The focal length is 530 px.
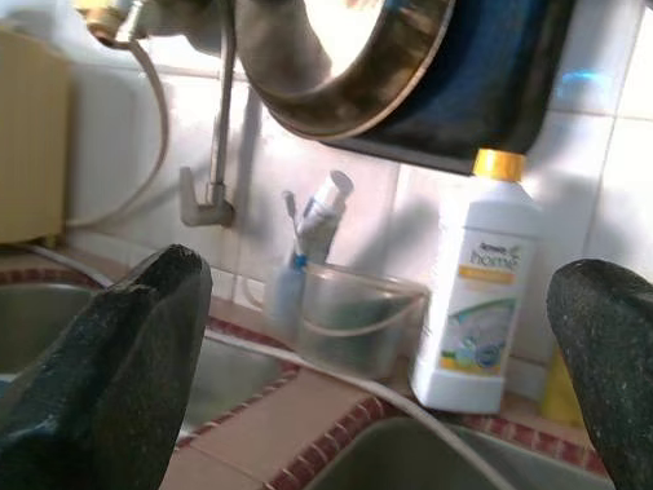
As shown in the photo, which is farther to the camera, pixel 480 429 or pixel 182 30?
pixel 182 30

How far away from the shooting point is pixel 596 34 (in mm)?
460

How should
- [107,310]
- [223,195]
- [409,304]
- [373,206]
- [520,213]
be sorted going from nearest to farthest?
[107,310] → [520,213] → [409,304] → [373,206] → [223,195]

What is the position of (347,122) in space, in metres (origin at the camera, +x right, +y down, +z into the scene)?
(0.021, -0.123, 0.520)

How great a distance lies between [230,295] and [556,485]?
1.382ft

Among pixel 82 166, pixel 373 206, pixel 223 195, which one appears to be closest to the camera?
pixel 373 206

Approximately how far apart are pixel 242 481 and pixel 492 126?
353 mm

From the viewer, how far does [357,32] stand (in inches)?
18.07

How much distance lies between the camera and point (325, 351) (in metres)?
0.473

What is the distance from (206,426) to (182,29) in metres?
0.489

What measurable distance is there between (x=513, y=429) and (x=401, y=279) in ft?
0.601

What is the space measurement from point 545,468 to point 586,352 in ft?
1.294

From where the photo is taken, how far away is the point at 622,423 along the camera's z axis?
0.076 m

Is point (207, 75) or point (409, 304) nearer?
point (409, 304)

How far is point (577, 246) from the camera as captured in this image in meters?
0.479

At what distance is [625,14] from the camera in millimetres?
448

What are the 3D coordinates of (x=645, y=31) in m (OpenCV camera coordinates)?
(0.278, -0.186, 0.444)

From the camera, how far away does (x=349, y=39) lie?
467 millimetres

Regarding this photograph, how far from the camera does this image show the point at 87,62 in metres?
0.760

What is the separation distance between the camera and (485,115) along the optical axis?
46.1 centimetres

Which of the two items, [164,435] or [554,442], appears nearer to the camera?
[164,435]

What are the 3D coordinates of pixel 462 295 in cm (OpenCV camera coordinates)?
(11.4, 4.2, 43.1)

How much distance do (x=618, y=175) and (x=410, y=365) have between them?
25.7cm
